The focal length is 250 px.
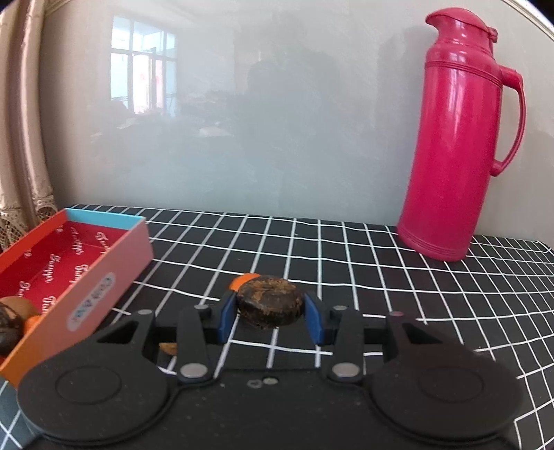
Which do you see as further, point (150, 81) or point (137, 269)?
point (150, 81)

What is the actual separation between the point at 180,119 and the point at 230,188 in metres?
0.157

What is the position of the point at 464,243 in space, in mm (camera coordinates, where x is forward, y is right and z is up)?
(313, 296, -12)

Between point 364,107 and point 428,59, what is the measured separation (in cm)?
13.9

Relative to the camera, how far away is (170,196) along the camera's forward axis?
1.566 ft

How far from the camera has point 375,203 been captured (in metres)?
0.427

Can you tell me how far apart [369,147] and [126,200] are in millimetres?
495

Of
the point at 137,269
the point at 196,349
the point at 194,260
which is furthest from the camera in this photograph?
the point at 194,260

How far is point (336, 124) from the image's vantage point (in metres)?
0.378

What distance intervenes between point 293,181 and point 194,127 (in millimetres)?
199

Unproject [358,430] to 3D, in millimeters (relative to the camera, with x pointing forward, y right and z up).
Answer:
(37, 17, -38)

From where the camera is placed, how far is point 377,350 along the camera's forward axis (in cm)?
19.3

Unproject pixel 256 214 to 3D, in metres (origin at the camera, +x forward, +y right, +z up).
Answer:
(0.427, -0.025, 0.035)

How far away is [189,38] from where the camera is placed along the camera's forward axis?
13.01 inches

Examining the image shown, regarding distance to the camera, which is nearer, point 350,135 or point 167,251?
point 167,251

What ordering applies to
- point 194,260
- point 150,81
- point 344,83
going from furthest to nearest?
point 150,81 > point 344,83 > point 194,260

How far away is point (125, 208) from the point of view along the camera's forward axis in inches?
17.52

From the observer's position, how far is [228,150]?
422mm

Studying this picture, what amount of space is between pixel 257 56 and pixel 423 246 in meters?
0.391

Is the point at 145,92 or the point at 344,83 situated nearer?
the point at 344,83

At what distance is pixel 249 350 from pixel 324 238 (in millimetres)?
214

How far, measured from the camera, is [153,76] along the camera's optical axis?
0.367 m

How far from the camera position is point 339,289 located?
0.900 ft
